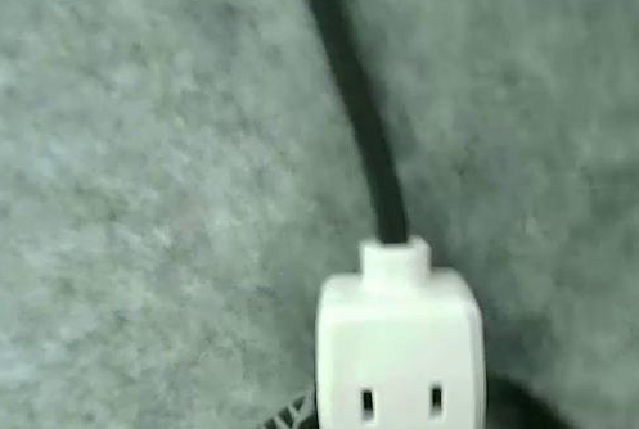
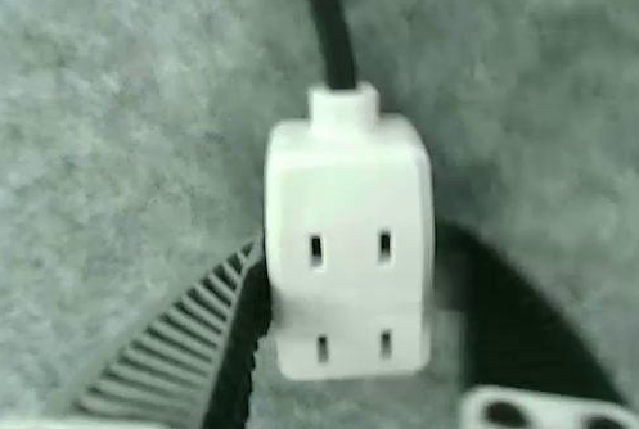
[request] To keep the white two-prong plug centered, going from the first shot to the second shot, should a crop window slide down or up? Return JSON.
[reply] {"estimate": "up"}
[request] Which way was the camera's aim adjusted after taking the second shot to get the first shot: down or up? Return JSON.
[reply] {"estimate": "up"}
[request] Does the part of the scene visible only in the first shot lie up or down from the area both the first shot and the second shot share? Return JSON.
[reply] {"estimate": "up"}
